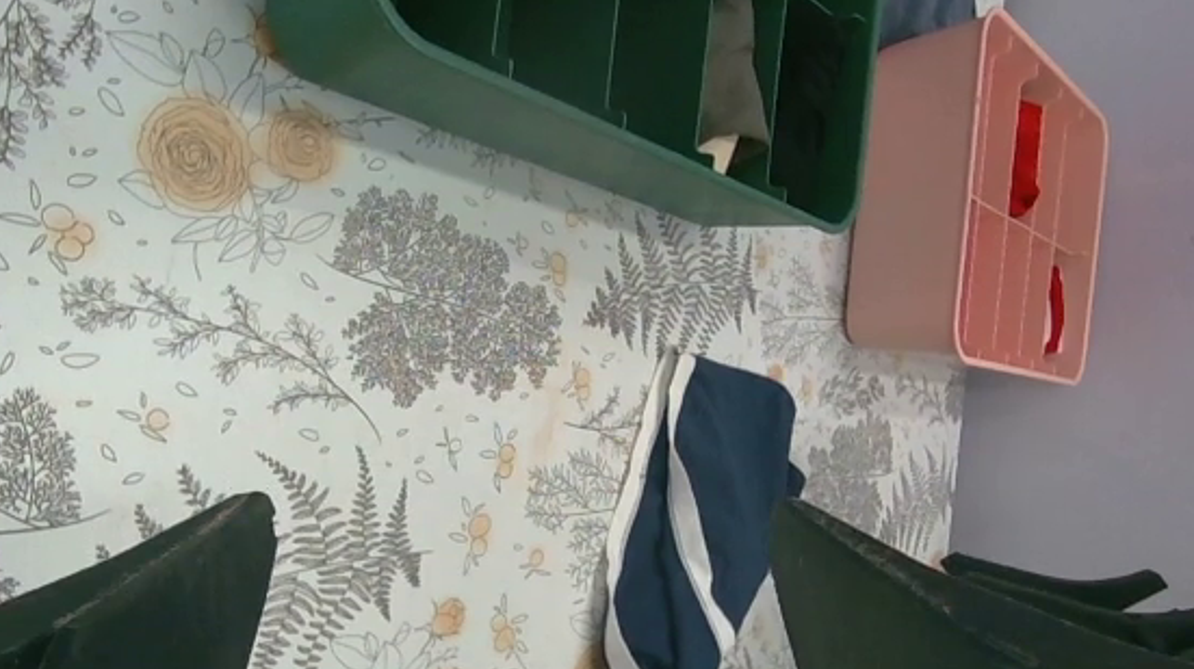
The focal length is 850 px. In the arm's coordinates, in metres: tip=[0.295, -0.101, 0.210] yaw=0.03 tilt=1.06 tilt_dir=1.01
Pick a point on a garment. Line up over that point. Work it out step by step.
Garment: pixel (709, 468)
Going straight down, the gripper lands at: (126, 437)
Offset right in the picture: about 0.310 m
Offset up in the picture: about -0.036 m
Picture right, in the arm's axes = (cos(yaw), sin(yaw)) = (cos(0.03), sin(0.03)) = (1.000, 0.030)
Picture up, in the arm's axes = (-sin(yaw), cos(yaw)) = (-0.030, 1.000)
Move = offset right * picture right + offset up * picture up = 0.310 * (1.000, 0.030) + (-0.036) * (-0.030, 1.000) = (0.311, -0.027) m
New position = tip + move = (0.295, -0.101) + (0.311, -0.027) = (0.606, -0.128) m
Length of the move = sqrt(0.311^2 + (-0.027)^2) = 0.312 m
Lined up to begin with (within 0.02 m)? 0.312 >= 0.02, so no
